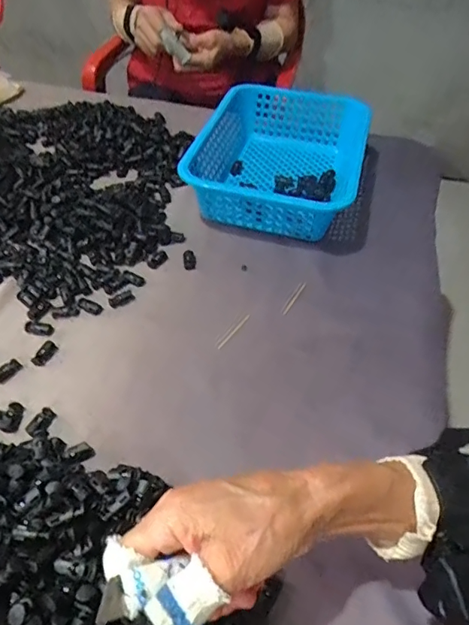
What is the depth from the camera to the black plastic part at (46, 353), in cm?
49.1
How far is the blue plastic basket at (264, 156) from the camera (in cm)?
67.8
